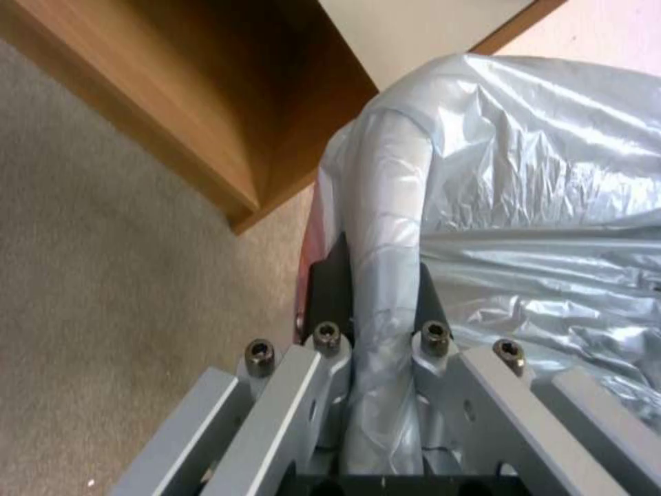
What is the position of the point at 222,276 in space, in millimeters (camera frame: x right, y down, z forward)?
(-148, 27, 451)

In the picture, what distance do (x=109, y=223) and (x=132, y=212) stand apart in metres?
0.027

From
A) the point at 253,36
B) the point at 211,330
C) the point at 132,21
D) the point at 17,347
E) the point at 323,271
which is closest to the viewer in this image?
the point at 323,271

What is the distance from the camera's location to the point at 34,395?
29.3 centimetres

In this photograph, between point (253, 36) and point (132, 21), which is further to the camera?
point (253, 36)

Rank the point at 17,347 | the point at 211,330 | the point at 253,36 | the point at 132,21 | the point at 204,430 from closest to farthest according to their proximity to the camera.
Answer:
the point at 204,430 → the point at 17,347 → the point at 132,21 → the point at 211,330 → the point at 253,36

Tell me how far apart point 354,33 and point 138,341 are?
0.322 metres

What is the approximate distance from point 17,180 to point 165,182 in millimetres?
139

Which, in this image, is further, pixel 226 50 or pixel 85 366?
pixel 226 50

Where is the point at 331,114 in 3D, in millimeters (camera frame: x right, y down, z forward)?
(0, -122, 403)

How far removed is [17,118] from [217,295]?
0.242 metres

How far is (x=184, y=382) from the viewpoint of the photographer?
390 millimetres

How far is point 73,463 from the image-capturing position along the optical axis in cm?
30.1

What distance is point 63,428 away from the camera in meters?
0.302

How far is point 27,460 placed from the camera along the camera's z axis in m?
0.282

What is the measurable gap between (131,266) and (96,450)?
141 mm

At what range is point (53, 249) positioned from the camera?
324 mm

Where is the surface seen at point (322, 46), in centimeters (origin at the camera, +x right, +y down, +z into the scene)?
(-1.4, -23.3, 51.1)

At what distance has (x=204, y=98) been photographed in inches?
16.11

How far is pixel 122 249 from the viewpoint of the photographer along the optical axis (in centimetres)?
37.0

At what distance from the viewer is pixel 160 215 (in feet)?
1.337

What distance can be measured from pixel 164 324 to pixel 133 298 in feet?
0.130

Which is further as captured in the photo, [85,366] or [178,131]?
[178,131]
